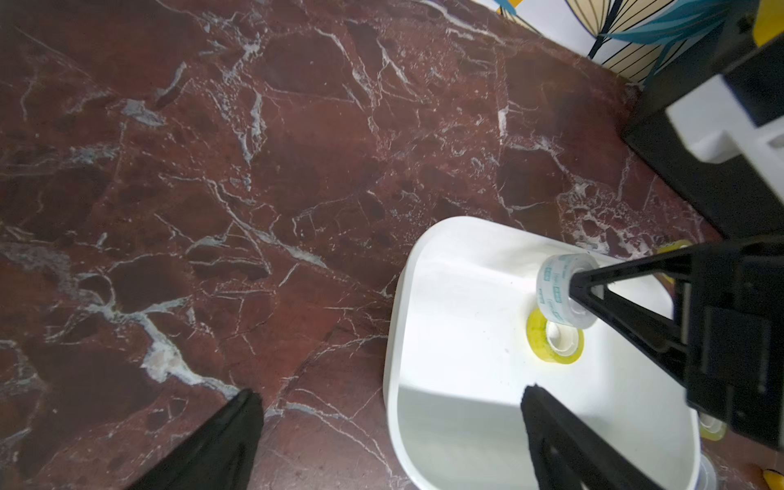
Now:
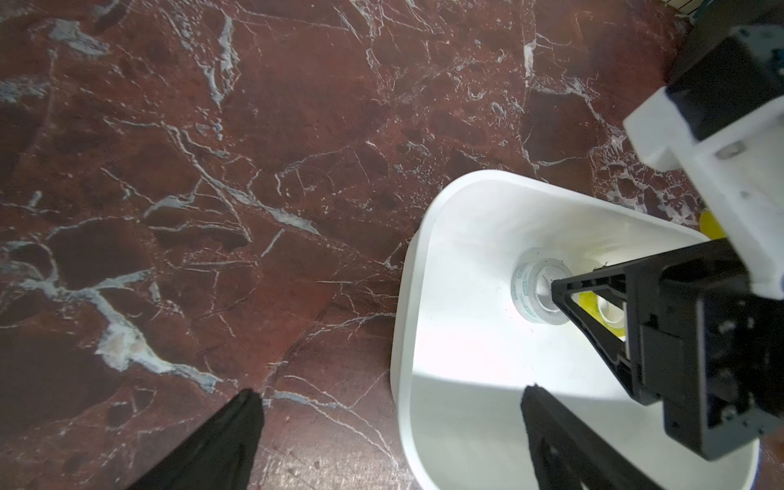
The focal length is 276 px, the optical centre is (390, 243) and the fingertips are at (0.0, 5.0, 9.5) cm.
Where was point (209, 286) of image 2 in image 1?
[235, 311]
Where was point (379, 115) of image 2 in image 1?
[378, 169]
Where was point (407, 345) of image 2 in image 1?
[395, 358]
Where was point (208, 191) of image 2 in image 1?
[237, 232]
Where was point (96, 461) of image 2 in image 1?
[135, 460]
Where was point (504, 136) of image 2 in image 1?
[482, 185]
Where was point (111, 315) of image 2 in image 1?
[155, 335]
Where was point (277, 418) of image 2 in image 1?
[288, 426]
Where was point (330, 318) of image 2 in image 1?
[334, 339]
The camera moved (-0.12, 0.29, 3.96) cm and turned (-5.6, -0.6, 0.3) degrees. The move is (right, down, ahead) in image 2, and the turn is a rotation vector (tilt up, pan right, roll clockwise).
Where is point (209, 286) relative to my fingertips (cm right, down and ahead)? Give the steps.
Same point in image 1: (235, 311)
Lens distortion: small
Corrected for the turn = (235, 311) rotated by (5.6, 0.6, -0.3) degrees = (242, 283)
Disparity in x = 242 − 209 = 33 px
Pixels from centre = 242 − 390 = -148 px
Depth = (focal length × move right − pixels from centre × move ahead) ÷ disparity = (276 × (-0.12) − (-148) × 3.96) ÷ 33 = (-33.12 − (-586.08)) ÷ 33 = 552.96 ÷ 33 = 16.8 cm
Right of the camera = (x − centre x) × depth ÷ focal length = (209 − 390) × 16.8 ÷ 276 = -11.0 cm
Down from the camera = (y − centre y) × depth ÷ focal length = (286 − 243) × 16.8 ÷ 276 = 2.6 cm
From the fingertips = (right, down, depth) − fingertips = (-11.0, 2.6, 16.8) − (0.0, 5.0, 9.5) = (-11.0, -2.4, 7.3) cm
Between the fingers? no
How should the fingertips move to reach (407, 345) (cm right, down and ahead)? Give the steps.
Same point in image 1: (395, 358)
Lens distortion: small
Corrected for the turn = (395, 358) rotated by (5.6, 0.6, -0.3) degrees = (398, 327)
Disparity in y = 327 − 345 = -18 px
Pixels from centre = 327 − 243 = 84 px
Depth = (focal length × move down − pixels from centre × move ahead) ÷ disparity = (276 × 0.29 − 84 × 3.96) ÷ (-18) = (80.04 − 332.64) ÷ (-18) = -252.6 ÷ (-18) = 14.0 cm
Right of the camera ≈ 0.8 cm
Down from the camera ≈ 4.9 cm
From the fingertips = (right, down, depth) − fingertips = (0.8, 4.9, 14.0) − (0.0, 5.0, 9.5) = (0.8, -0.1, 4.5) cm
Between the fingers? no
